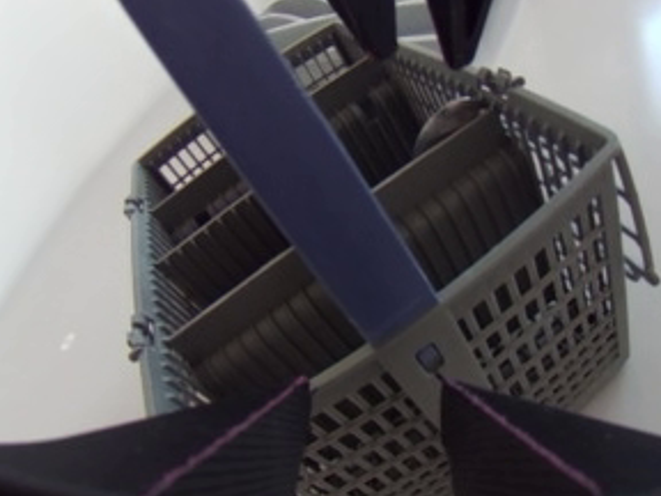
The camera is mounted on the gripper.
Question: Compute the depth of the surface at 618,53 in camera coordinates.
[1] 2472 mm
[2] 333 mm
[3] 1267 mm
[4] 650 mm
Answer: [2]

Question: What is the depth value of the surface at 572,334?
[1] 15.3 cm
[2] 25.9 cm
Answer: [1]

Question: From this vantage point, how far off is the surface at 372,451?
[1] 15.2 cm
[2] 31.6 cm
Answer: [1]

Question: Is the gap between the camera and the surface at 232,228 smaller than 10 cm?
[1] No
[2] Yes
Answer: [1]

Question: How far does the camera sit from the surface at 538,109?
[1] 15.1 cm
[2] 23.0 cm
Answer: [1]

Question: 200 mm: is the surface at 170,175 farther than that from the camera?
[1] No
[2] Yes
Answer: [2]

